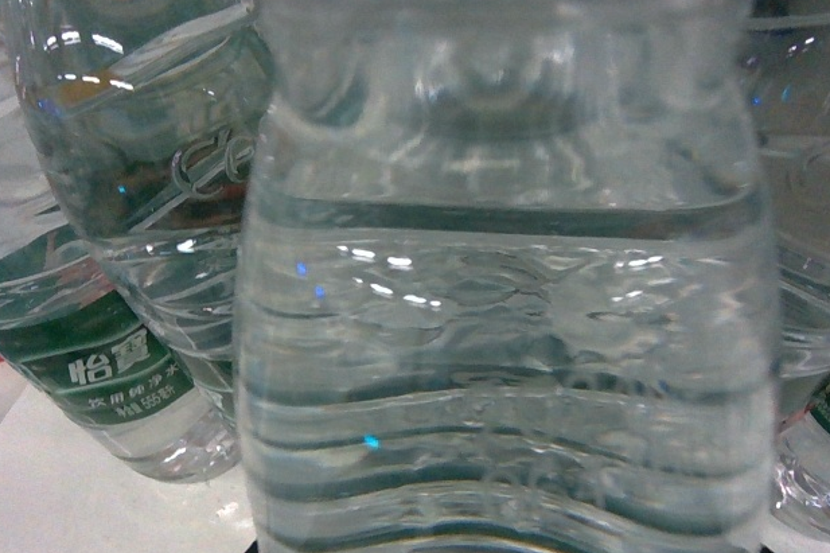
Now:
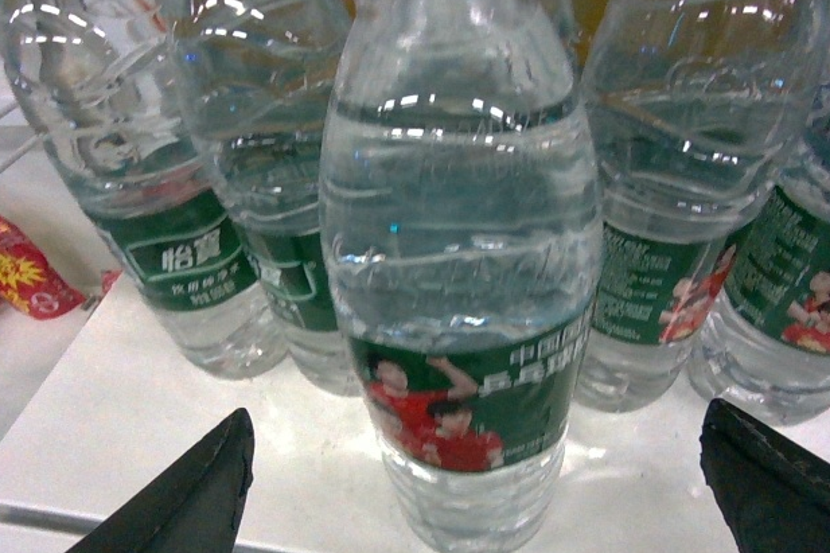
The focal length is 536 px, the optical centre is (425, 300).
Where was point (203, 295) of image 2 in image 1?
[132, 406]
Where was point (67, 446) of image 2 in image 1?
out of view
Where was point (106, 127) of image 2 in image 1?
out of view
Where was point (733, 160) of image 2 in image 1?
out of view
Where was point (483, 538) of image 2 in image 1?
out of view
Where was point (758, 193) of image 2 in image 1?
out of view
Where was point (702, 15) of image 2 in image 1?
out of view
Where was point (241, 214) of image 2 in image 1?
[159, 330]
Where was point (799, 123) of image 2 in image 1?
out of view
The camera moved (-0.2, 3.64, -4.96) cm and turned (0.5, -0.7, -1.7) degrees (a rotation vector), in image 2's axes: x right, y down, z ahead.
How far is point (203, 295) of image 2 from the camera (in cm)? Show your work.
In image 1: (132, 406)
Lens distortion: small
Without the rotation = (132, 406) rotated by (-0.5, 0.7, 1.7) degrees = (137, 402)
Shift in y = 402 - 295 = 107 px
Pixels from centre = 402 - 300 = 102 px
Depth = (focal length * move down - pixels from centre * move ahead) / shift = (536 * 3.64 - 102 * (-4.96)) / 107 = (1951.04 - (-505.92)) / 107 = 2456.96 / 107 = 23.0 cm
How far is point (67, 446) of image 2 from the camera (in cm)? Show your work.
In image 1: out of view, so can't triangulate
Estimated depth ≈ 26.6 cm
